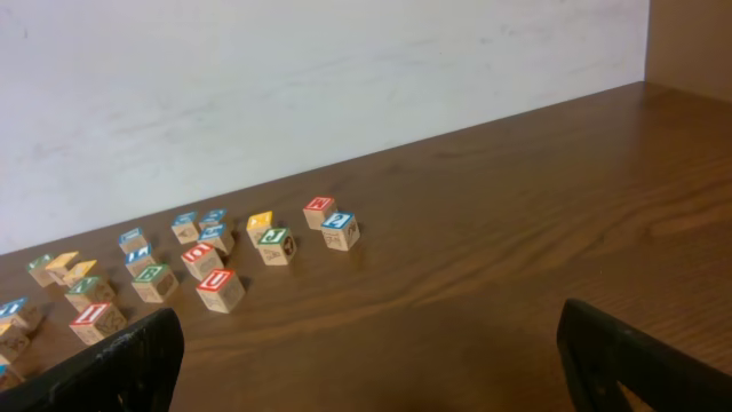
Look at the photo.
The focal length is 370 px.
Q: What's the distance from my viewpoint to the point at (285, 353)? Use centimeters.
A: 30.9 centimeters
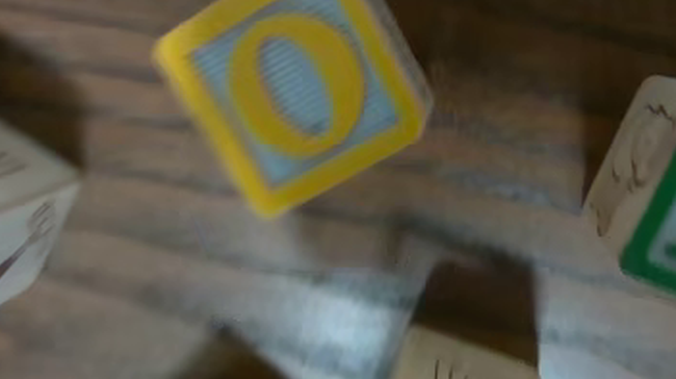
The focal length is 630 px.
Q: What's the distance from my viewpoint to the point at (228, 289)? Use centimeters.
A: 13.5 centimeters
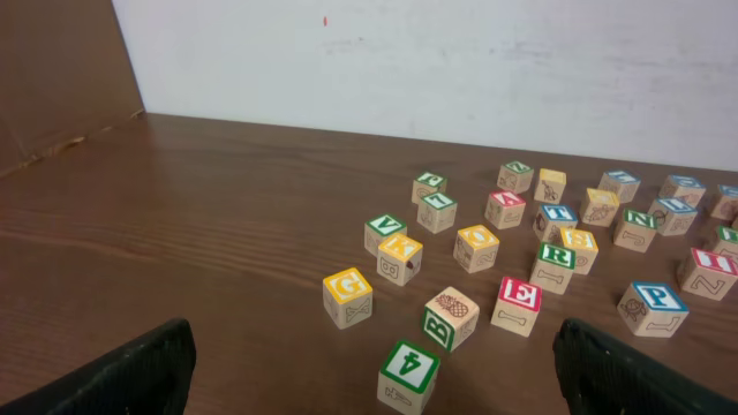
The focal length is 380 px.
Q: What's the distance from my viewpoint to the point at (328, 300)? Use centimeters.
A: 29.6 centimeters
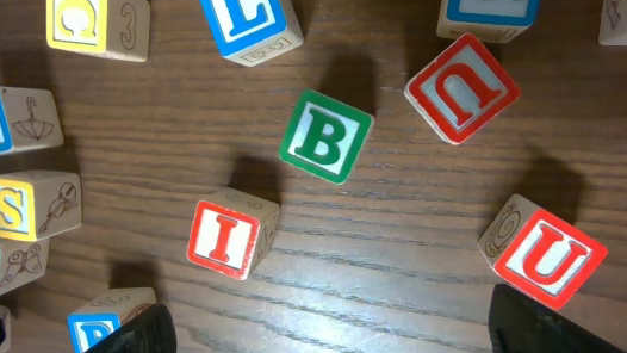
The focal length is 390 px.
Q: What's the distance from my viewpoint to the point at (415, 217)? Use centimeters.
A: 18.0 centimeters
